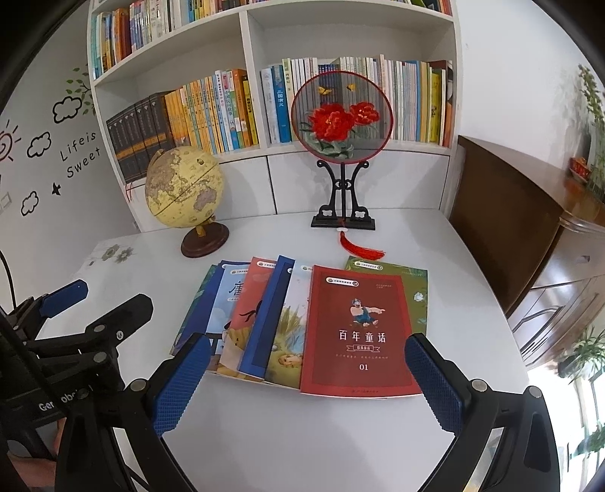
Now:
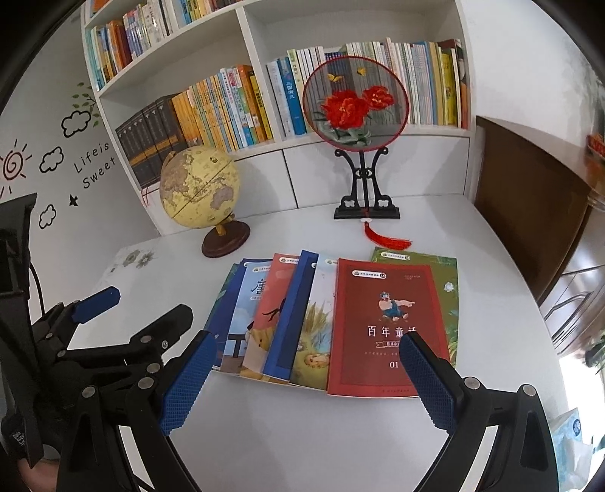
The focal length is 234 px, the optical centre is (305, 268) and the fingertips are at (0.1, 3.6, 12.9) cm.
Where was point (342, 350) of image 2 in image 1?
[314, 352]
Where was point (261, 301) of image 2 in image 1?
[238, 302]
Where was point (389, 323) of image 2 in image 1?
[359, 328]
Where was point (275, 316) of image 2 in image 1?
[251, 318]
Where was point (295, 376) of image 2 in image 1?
[270, 375]
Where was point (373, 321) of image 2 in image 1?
[344, 325]
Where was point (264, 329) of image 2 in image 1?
[240, 329]
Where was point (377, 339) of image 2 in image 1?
[347, 342]
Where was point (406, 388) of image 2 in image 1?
[375, 389]
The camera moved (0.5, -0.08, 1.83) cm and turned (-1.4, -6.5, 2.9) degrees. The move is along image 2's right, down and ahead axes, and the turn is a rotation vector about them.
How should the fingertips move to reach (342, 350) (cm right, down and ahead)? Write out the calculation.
Same point in image 1: (314, 352)
Lens distortion: small
With the camera's turn undone = (314, 352) rotated by (1.4, 6.5, -2.9) degrees = (345, 345)
Parallax in y = 345 - 350 = -5 px, too small to triangulate
Estimated depth ≈ 29.4 cm
Right of the camera ≈ 4.9 cm
Down from the camera ≈ 10.8 cm
Offset = (right, down, depth) - fingertips = (4.9, 10.8, 29.4) - (0.1, 3.6, 12.9) = (4.8, 7.2, 16.5) cm
Would the fingertips close on that exact spot? no
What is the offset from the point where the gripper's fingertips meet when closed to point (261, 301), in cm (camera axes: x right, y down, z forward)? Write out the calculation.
Same point in image 1: (238, 302)
Lens distortion: small
With the camera's turn undone = (238, 302) rotated by (1.4, 6.5, -2.9) degrees = (268, 298)
Parallax in x = 268 - 261 = 7 px, too small to triangulate
Estimated depth ≈ 35.8 cm
Right of the camera = (x - centre x) * depth / focal length = (261 - 305) * 35.8 / 234 = -6.7 cm
Down from the camera = (y - centre y) * depth / focal length = (301 - 268) * 35.8 / 234 = 5.0 cm
Offset = (right, down, depth) - fingertips = (-6.7, 5.0, 35.8) - (0.1, 3.6, 12.9) = (-6.8, 1.4, 22.9) cm
Would the fingertips close on that exact spot? no
